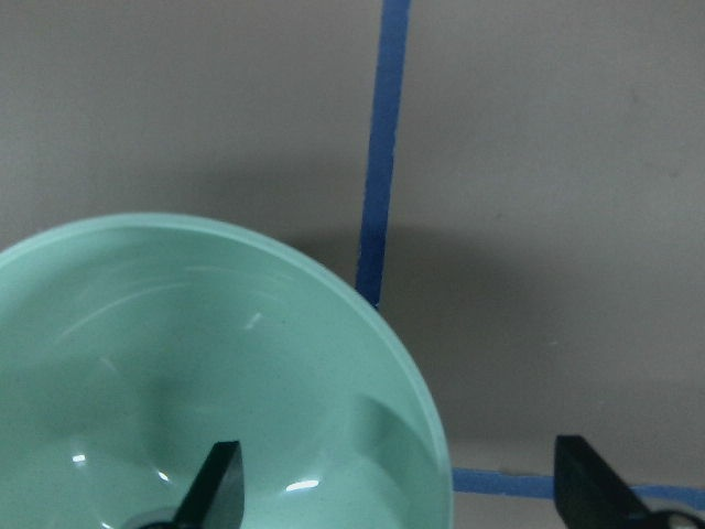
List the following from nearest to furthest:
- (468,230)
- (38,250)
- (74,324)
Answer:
(38,250) → (74,324) → (468,230)

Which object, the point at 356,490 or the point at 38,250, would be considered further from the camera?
the point at 356,490

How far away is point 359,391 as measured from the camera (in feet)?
0.588

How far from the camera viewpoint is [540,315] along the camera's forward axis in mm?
194

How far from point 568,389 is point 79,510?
18.4cm

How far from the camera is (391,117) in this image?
0.609ft

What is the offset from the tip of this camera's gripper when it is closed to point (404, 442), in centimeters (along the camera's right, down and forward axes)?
(0.4, 0.1, 0.9)

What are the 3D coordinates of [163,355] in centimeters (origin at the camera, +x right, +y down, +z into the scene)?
(-6.9, 3.2, 18.5)

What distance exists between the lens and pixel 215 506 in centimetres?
11.7

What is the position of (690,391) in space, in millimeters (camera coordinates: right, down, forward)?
(129, 48, 196)

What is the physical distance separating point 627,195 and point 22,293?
0.666 ft

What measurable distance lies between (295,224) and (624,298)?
0.127 meters

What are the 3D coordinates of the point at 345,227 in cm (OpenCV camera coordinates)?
(-0.4, -1.5, 19.0)

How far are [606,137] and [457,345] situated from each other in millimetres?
94

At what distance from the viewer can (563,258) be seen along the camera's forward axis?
0.191 meters

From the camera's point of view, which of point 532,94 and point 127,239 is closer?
point 127,239

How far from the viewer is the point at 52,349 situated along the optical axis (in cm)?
16.8

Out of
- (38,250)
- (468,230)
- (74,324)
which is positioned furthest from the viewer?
(468,230)

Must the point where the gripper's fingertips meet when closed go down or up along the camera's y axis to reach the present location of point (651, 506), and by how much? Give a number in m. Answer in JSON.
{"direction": "down", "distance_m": 0.038}

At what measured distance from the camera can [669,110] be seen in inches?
7.25

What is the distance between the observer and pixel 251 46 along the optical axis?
183 mm

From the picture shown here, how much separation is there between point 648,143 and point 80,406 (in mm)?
224

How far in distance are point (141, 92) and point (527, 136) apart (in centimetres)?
14.1

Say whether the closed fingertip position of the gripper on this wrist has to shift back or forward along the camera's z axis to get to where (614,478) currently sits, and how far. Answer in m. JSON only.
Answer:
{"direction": "back", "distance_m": 0.040}

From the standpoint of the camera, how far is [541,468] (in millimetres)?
201

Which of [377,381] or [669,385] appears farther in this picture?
[669,385]

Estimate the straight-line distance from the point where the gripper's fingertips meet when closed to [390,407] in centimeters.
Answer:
1.6
